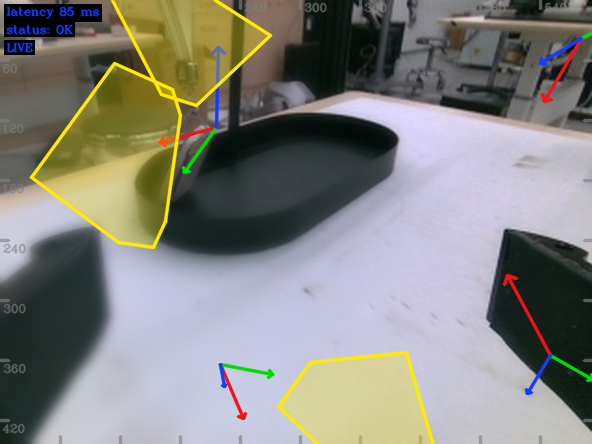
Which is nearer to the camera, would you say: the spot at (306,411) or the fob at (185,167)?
The spot at (306,411)
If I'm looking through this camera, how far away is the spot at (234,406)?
Roughly 18.0 cm
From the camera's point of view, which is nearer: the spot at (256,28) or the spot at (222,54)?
The spot at (222,54)
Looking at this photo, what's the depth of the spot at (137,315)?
Roughly 22.4 cm
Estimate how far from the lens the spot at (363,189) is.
Roughly 37.6 cm
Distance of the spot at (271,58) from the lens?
Roughly 331.7 cm
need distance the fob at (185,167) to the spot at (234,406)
Roughly 21.0 cm
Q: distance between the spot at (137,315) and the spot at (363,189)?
Roughly 23.1 cm
